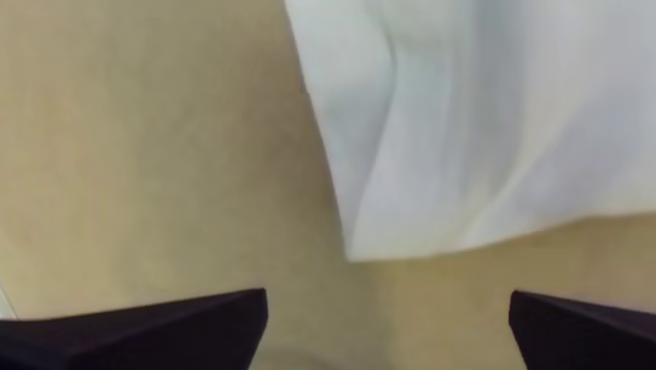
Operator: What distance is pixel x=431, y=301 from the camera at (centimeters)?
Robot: 16.2 cm
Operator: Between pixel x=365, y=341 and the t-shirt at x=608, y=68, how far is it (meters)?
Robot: 0.149 m
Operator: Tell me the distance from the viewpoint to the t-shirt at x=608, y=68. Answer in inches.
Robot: 4.3 in
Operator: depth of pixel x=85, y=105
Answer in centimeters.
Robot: 14.6 cm
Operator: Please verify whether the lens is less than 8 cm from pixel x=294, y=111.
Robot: No
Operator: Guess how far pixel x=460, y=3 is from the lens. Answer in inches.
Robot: 4.3 in
